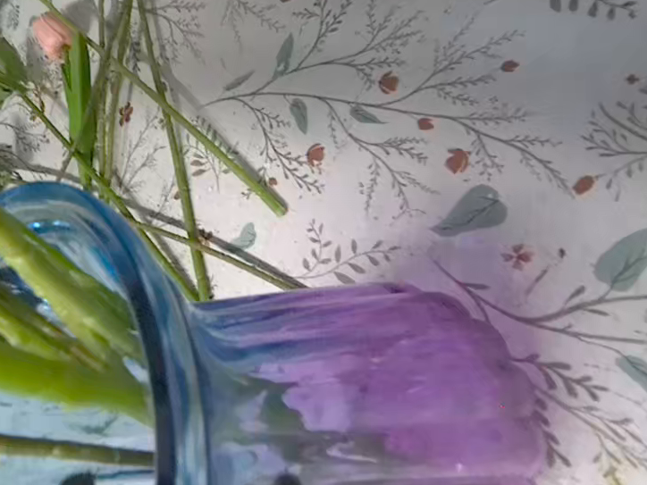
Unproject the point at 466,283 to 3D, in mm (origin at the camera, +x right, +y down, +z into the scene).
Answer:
(60, 15, 297)

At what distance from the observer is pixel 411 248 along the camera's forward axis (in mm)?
312

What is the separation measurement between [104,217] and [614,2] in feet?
0.841

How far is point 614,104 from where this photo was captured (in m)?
0.280

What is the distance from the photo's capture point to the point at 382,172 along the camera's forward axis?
1.064ft

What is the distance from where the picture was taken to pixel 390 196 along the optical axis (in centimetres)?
32.1

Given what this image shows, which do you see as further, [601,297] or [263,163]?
[263,163]

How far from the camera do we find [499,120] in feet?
0.989

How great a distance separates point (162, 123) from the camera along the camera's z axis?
41.1cm

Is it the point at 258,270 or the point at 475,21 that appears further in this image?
the point at 258,270

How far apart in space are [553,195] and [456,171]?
0.042 metres

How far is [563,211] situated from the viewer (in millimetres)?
283

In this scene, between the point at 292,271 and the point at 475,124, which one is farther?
the point at 292,271

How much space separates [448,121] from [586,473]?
0.148 meters

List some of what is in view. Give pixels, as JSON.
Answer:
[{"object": "vase", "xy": [374, 405]}]

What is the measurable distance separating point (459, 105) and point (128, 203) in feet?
0.761

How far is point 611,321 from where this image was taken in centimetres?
27.0

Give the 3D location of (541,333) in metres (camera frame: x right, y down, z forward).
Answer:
(0.085, 0.033, 0.281)
